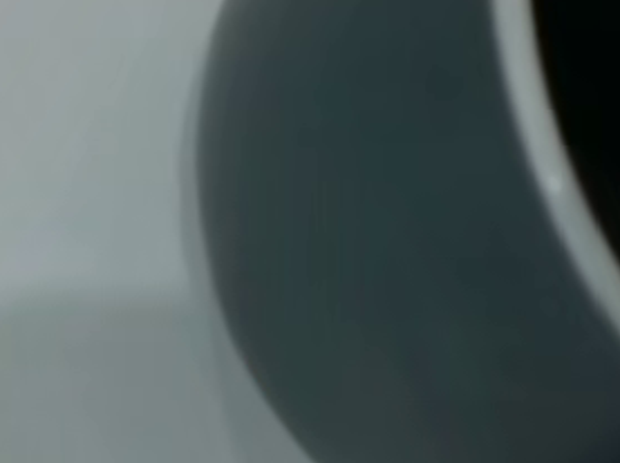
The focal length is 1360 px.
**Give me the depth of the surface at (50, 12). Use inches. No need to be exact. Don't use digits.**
Seven inches.

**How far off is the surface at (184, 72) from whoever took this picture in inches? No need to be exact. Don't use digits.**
Seven inches.

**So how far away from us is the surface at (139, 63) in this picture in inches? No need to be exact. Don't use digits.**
Seven inches.

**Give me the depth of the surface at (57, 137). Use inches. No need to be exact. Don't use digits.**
Seven inches.

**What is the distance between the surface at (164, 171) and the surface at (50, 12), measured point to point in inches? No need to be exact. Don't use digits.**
One inch.

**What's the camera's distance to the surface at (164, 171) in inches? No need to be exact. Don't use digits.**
Seven inches.

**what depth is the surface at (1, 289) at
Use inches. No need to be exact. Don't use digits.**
Seven inches.

